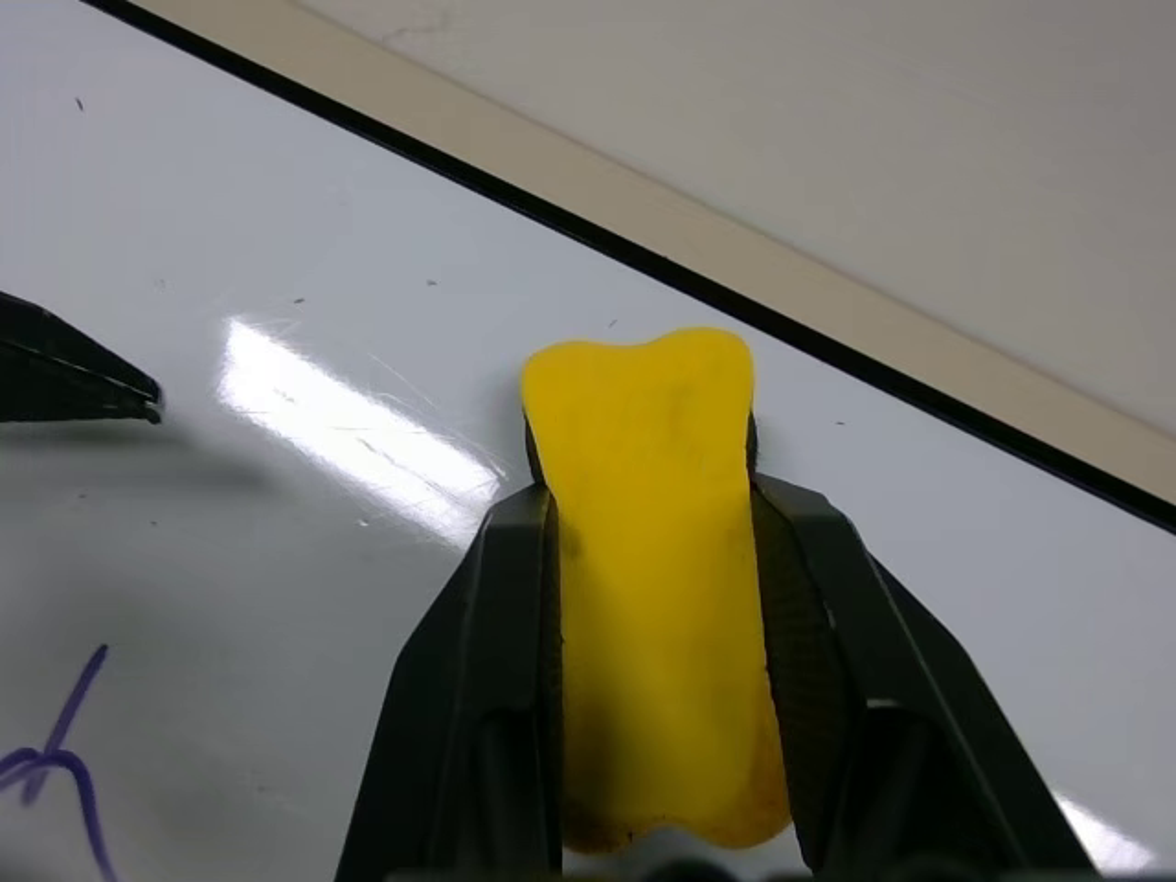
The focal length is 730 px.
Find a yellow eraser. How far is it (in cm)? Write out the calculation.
Pixel: (638, 427)
Endpoints: (634, 347), (673, 823)
Apparent span = sqrt((673 - 634)^2 + (823 - 347)^2) = 478 px
Physical span: about 6.4 cm
Distance = focal length * physical span / apparent span = 730 * 6.4 / 478 = 9.8 cm
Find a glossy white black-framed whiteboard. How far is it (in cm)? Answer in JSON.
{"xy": [337, 298], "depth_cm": 12.8}
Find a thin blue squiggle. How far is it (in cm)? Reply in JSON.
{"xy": [33, 763], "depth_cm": 10.6}
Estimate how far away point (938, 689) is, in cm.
6.5
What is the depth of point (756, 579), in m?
0.09
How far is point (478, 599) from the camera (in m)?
0.07
